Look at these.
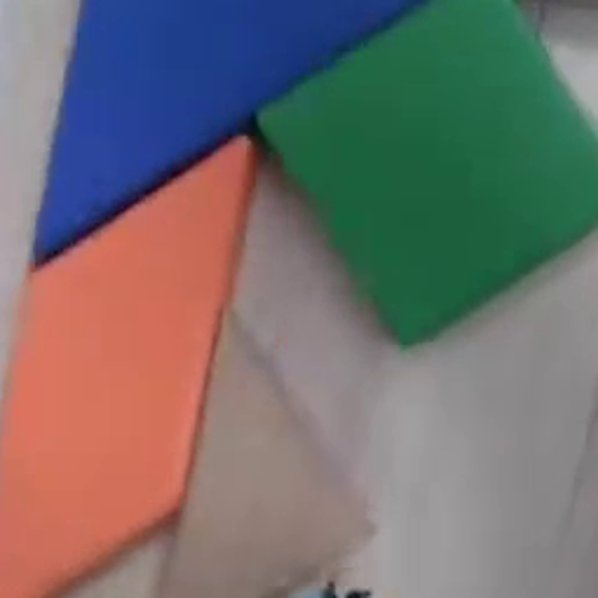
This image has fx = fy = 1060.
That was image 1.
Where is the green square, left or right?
right
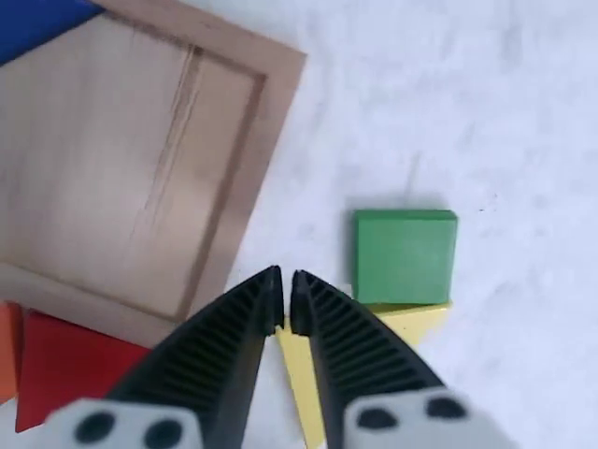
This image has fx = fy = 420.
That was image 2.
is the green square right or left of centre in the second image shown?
right
